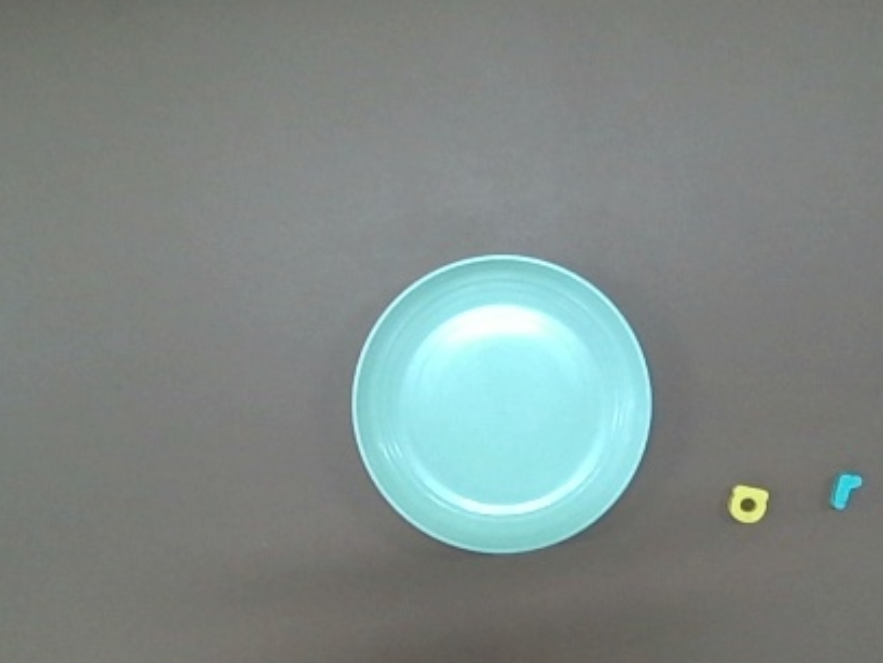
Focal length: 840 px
how far away is the green plate from the camera in this shot
A rough figure will do. Tell me briefly. -> Close to 0.57 m.
Is the green plate's width under 0.5 m? (Y/N) -> Y
